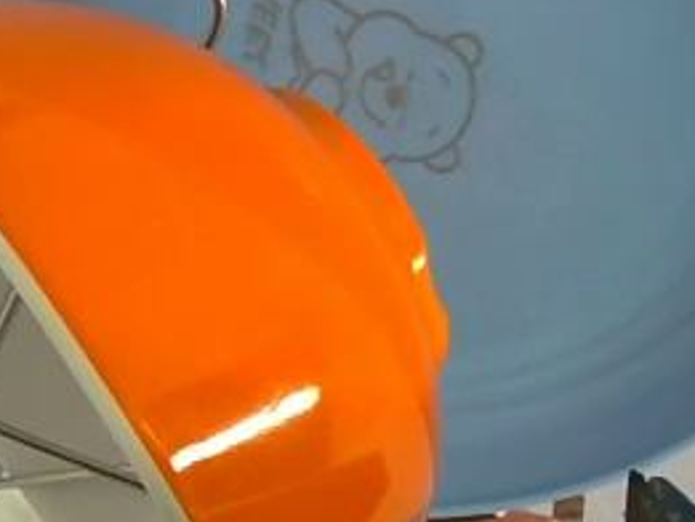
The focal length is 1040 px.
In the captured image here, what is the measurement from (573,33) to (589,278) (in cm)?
5.3

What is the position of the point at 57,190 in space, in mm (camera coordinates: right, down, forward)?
(-27, -6, 104)

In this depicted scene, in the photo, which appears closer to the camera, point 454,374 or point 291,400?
point 291,400

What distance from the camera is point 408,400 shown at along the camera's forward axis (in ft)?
0.41

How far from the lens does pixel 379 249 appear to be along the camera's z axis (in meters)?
0.13

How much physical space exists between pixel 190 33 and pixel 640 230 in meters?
0.09

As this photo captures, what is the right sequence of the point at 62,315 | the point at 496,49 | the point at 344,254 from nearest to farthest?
1. the point at 62,315
2. the point at 344,254
3. the point at 496,49

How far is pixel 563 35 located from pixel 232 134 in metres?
0.09

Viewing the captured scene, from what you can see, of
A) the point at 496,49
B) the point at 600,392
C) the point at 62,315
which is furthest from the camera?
the point at 600,392

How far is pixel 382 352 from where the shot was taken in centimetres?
12.1

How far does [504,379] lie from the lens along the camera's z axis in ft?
0.75

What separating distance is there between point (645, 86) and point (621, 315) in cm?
5.2

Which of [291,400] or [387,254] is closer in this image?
[291,400]

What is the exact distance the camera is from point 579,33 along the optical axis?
0.611ft

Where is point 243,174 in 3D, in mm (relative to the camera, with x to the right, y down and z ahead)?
(-11, -9, 119)

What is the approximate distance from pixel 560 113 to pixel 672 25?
26 millimetres

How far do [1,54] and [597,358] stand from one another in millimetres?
145

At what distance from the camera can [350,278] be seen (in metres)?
0.12

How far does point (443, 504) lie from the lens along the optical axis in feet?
0.76

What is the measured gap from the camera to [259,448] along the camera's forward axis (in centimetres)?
10.6

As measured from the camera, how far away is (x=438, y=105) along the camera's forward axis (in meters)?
0.20

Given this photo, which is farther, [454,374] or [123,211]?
[454,374]

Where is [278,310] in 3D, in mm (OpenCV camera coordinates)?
(-7, 5, 112)
